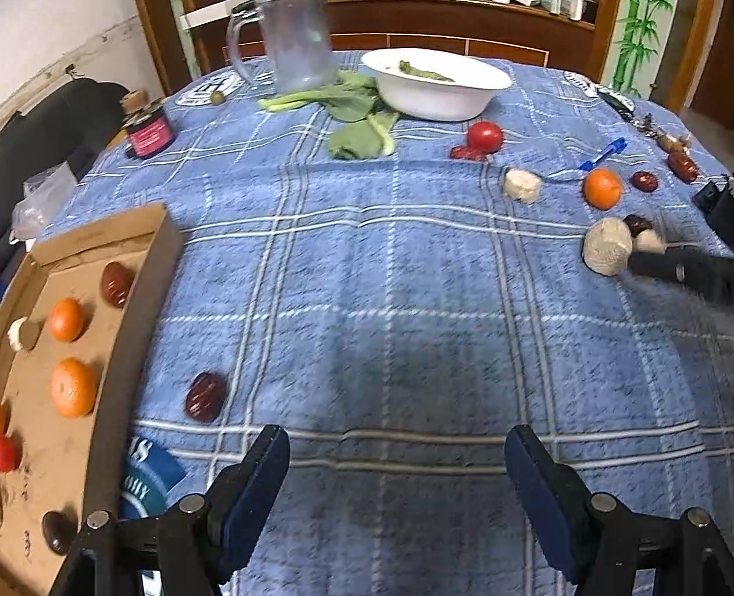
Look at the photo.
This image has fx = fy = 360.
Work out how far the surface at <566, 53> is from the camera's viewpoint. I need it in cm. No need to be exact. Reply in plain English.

The z-distance from the camera to the surface at <566, 53> is 63 cm.

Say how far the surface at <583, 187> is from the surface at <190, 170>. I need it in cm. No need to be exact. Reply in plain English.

In the real scene, the surface at <583, 187> and the surface at <190, 170> are separated by 37 cm, point to point.

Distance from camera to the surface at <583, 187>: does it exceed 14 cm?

Yes

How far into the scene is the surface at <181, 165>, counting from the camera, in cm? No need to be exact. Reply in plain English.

The surface at <181, 165> appears at a camera distance of 33 cm.

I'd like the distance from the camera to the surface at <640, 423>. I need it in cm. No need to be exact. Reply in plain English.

Seen from the camera, the surface at <640, 423> lies at a depth of 14 cm.

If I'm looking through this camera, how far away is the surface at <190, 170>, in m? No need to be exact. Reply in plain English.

The surface at <190, 170> lies at roughly 0.32 m from the camera.

